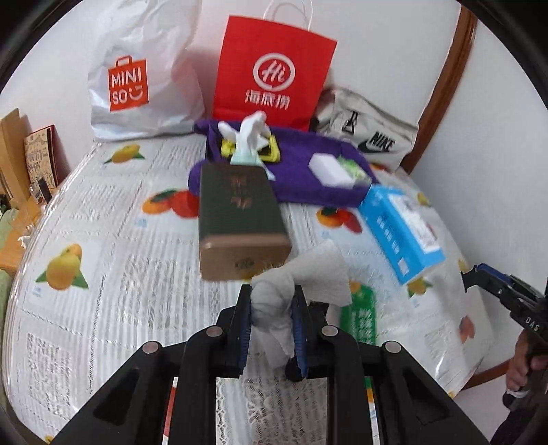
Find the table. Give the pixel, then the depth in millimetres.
(103, 291), 159 mm

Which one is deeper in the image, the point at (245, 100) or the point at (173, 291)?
point at (245, 100)

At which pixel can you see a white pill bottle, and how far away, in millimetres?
no white pill bottle visible

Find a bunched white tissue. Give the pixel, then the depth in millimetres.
(272, 299), 116 mm

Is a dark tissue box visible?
yep

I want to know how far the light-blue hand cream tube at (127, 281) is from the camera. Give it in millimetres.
no light-blue hand cream tube visible

